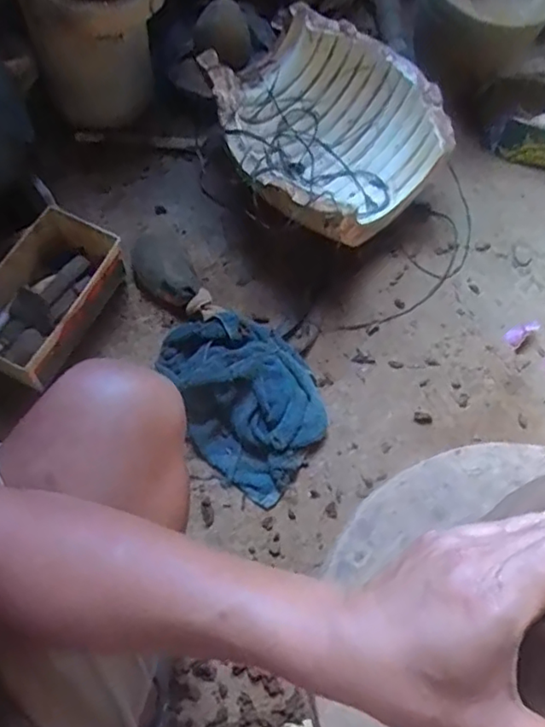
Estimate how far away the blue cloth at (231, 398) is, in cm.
85.7
